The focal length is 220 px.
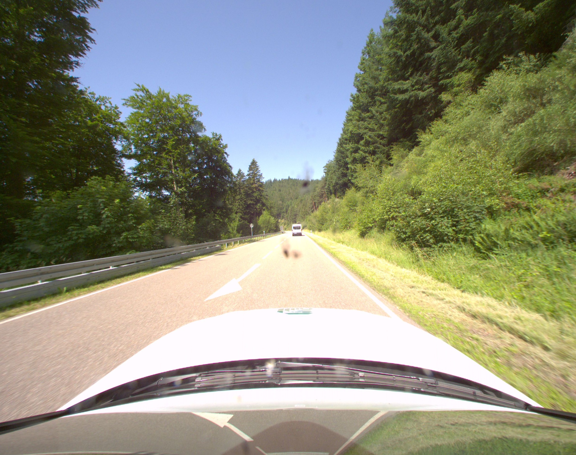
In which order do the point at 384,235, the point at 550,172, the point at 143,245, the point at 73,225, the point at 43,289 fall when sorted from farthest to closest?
the point at 384,235
the point at 143,245
the point at 73,225
the point at 550,172
the point at 43,289

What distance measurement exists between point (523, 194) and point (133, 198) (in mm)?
16863

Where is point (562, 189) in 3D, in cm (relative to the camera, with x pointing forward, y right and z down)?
(637, 799, -108)

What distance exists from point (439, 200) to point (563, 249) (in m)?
4.46

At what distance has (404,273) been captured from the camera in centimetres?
700

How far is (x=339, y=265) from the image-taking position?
29.2 feet

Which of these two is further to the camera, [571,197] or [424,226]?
[424,226]

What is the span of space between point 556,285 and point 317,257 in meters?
8.11

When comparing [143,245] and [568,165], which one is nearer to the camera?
[568,165]

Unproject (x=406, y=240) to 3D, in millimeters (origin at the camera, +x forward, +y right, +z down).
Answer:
(10993, 5856, 716)

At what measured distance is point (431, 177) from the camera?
421 inches

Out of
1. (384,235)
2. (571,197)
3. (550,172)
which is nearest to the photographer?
(571,197)

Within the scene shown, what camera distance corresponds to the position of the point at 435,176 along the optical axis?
37.8ft

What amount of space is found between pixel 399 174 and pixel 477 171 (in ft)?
32.2

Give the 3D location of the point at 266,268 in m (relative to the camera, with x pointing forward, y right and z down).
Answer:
(8.52, -1.02, 1.65)

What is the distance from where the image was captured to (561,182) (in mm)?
6424

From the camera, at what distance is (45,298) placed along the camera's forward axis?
521cm

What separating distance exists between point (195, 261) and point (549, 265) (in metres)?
12.3

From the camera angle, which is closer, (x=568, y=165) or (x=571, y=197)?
(x=571, y=197)

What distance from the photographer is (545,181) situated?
6.96 metres

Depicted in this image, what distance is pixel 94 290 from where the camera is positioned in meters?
5.88

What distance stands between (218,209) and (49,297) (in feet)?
133

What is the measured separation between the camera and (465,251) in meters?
7.04
